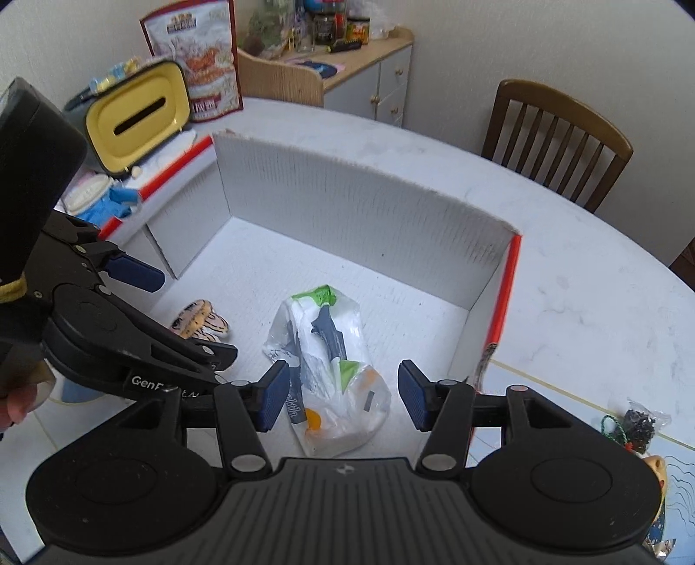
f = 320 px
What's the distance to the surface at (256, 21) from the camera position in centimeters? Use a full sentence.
In camera coordinates, the surface at (256, 21) has a depth of 53.1 centimetres.
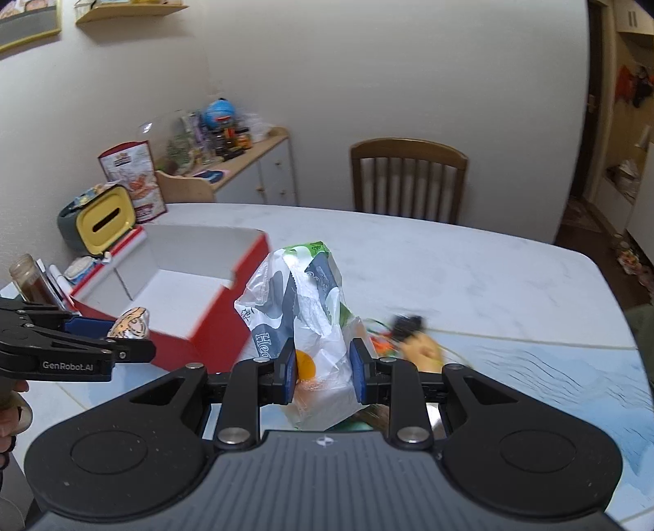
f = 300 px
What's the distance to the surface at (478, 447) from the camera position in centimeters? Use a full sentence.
In camera coordinates, the surface at (478, 447) has a depth of 4.8 centimetres.
